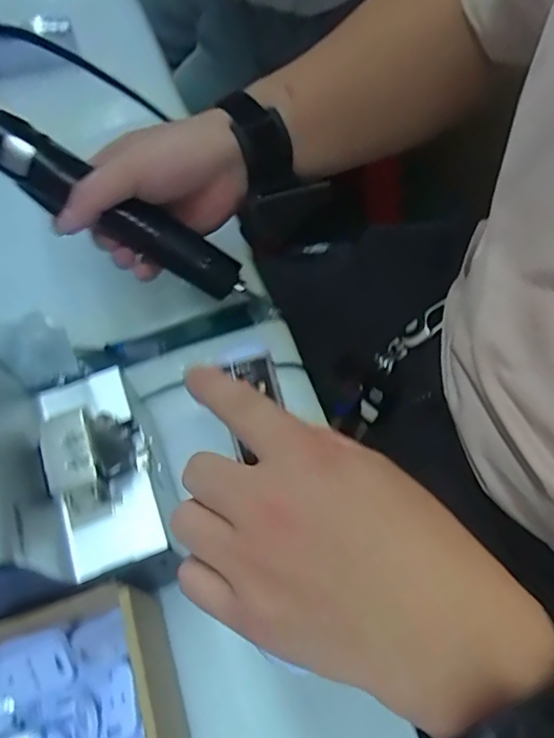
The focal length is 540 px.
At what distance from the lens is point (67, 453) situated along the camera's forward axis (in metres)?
0.28

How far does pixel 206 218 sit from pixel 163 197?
0.04 meters

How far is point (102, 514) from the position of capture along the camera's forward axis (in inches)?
11.45

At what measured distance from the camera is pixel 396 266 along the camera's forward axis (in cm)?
61.5

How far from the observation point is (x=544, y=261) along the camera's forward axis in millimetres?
315

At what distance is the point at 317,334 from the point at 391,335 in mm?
86

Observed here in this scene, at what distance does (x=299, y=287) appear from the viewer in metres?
0.60

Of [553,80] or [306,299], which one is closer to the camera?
[553,80]

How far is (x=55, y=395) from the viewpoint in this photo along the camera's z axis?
0.33 m

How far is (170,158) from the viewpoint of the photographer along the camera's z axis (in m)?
0.38

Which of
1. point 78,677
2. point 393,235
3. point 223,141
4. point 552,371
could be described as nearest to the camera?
point 78,677

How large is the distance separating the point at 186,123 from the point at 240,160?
0.04 meters

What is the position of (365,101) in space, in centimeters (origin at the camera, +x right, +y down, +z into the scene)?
(6.1, -18.7, 40.2)

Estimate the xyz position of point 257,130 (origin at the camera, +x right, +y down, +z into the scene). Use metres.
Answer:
(-0.014, -0.159, 0.380)

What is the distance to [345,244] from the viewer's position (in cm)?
59.1

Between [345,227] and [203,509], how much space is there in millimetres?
429

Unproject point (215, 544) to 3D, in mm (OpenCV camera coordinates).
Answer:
(-25, 71, 209)

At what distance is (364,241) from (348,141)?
189 mm

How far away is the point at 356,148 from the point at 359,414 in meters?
0.23

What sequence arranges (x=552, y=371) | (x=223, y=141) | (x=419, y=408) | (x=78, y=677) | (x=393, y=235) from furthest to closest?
(x=393, y=235), (x=419, y=408), (x=223, y=141), (x=552, y=371), (x=78, y=677)

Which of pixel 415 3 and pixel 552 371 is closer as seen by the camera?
pixel 552 371

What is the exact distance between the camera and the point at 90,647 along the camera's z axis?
0.29 meters

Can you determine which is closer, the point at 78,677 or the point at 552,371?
the point at 78,677
